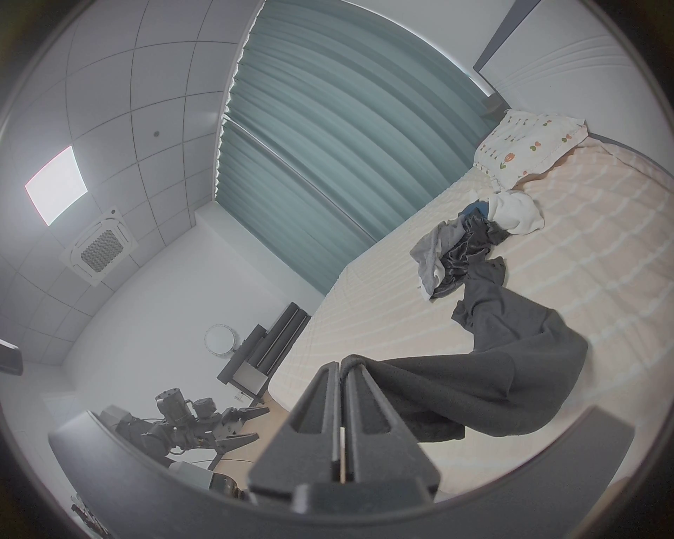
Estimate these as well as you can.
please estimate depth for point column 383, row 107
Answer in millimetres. The camera is 1140 millimetres from point column 383, row 107.
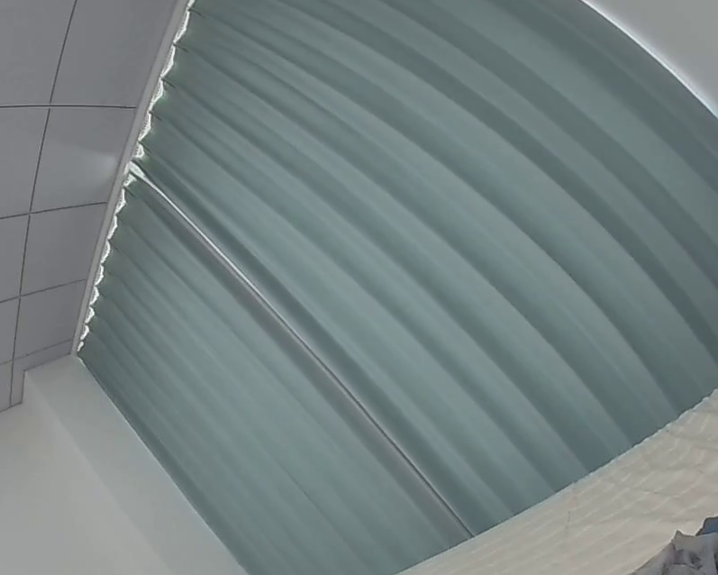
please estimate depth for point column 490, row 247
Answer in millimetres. The camera is 1768 millimetres from point column 490, row 247.
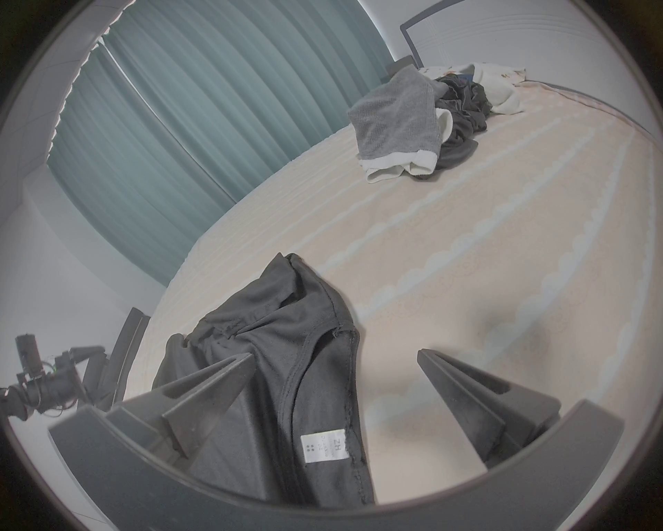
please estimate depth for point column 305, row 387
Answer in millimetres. The camera is 122 millimetres from point column 305, row 387.
